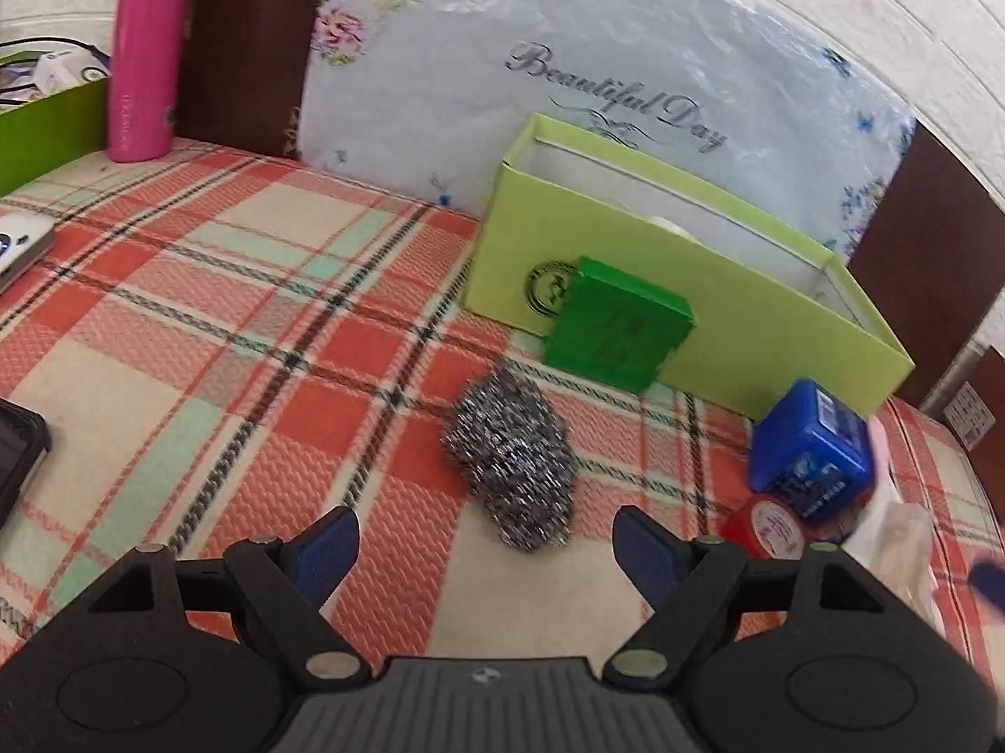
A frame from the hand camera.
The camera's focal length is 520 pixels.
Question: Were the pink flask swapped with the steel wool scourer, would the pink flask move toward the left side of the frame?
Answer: no

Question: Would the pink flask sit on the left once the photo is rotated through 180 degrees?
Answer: no

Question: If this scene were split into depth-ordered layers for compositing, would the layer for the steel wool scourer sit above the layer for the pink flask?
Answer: yes

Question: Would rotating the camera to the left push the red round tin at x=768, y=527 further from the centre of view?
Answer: yes

